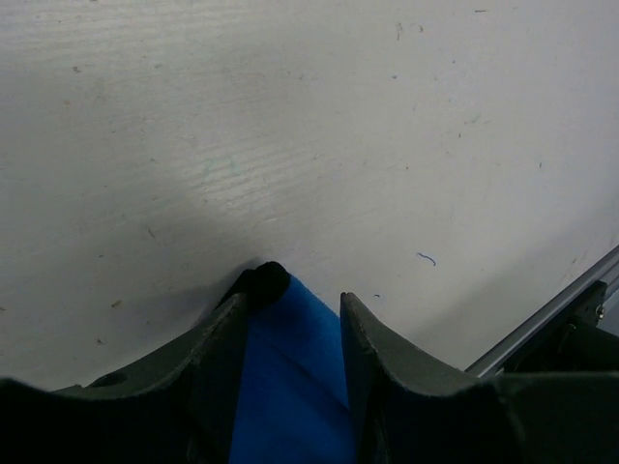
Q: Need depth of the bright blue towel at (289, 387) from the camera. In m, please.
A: 0.181 m
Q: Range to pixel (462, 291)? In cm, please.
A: 28.4 cm
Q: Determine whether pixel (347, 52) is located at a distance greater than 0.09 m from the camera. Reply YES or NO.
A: YES
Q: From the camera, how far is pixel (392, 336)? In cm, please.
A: 9.8 cm
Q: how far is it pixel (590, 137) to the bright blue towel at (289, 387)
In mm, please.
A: 338 mm
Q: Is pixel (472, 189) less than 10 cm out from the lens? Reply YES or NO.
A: NO
